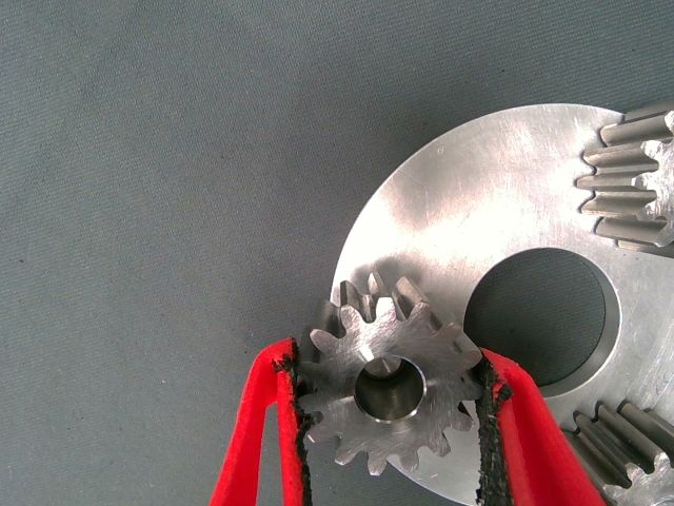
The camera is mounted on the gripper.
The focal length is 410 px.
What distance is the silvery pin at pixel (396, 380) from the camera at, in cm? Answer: 9.4 centimeters
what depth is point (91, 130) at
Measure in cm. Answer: 12.6 centimeters
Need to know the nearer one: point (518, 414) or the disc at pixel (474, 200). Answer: point (518, 414)
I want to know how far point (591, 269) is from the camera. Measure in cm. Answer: 13.1 centimeters
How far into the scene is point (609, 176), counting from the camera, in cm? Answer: 11.1 centimeters
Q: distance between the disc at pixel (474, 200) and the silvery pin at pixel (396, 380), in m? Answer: 0.059 meters
